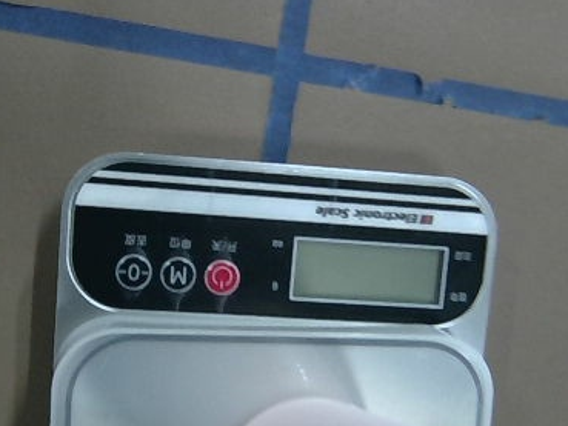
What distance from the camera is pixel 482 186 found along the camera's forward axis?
279 millimetres

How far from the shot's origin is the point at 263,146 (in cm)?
26.0

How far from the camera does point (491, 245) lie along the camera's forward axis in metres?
0.260

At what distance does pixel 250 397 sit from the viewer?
22.4 cm

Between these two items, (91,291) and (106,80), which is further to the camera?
(106,80)

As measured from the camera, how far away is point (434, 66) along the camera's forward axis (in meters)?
0.274

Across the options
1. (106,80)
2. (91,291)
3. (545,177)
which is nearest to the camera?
(91,291)

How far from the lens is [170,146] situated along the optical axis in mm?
252

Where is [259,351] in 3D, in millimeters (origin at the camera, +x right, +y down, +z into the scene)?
(-8, 44, 225)

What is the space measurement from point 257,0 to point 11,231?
0.386 ft

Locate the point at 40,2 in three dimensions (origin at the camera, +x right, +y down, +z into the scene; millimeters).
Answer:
(-82, -71, 240)

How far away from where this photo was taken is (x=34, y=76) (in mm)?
240

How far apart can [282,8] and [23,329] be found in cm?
14.5

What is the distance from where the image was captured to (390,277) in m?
0.251

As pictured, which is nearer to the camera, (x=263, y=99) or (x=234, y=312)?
(x=234, y=312)

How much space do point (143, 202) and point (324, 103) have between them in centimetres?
7.7

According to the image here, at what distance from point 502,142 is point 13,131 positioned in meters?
0.178

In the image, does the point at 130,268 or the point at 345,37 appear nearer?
the point at 130,268

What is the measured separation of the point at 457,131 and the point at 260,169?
0.082 m

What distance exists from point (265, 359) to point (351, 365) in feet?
0.094

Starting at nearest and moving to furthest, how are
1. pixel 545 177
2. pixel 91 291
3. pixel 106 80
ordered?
pixel 91 291 → pixel 106 80 → pixel 545 177

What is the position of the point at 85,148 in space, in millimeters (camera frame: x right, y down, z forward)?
(-69, -23, 245)

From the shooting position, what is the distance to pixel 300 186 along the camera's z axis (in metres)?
0.243
